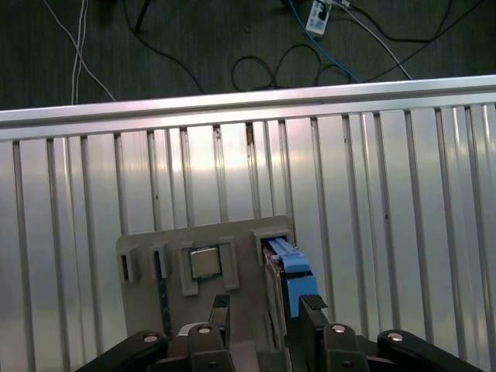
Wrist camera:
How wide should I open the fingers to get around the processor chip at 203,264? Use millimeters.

That'd be about 32 mm.

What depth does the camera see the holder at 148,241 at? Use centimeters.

35.8 cm, roughly.

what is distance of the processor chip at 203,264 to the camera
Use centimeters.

That's 35.1 cm.

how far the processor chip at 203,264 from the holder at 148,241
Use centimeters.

It's about 7.0 cm.

